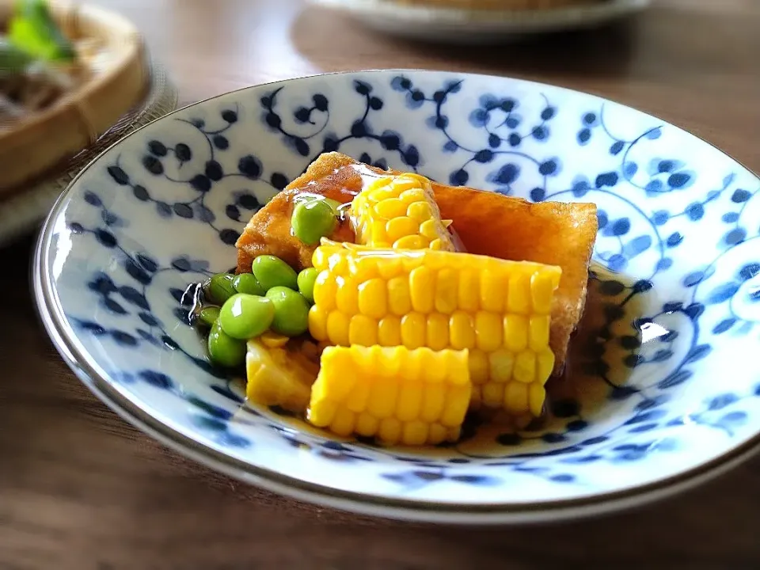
What is the depth value of the corn kernel near (x=446, y=290)?
a: 30.1 cm
b: 14.6 cm
c: 10.1 cm
d: 21.0 cm
d

How far away does the green edamame bean near (x=246, y=316) sit from the point where this was shot?
a: 7.2 cm
b: 10.5 cm
c: 15.1 cm
d: 21.9 cm
d

Is the fried tofu block near (x=469, y=222) in front of the corn cob piece near (x=444, y=314), as seen from the camera?
a: No
b: Yes
a

Of the spot at pixel (x=451, y=442) and the spot at pixel (x=375, y=142), which sits deeper in the scene?
a: the spot at pixel (x=451, y=442)
b: the spot at pixel (x=375, y=142)
b

Using depth, how far is the corn kernel near (x=446, y=290) from the corn cob piece near (x=444, y=314)?
0.5 cm

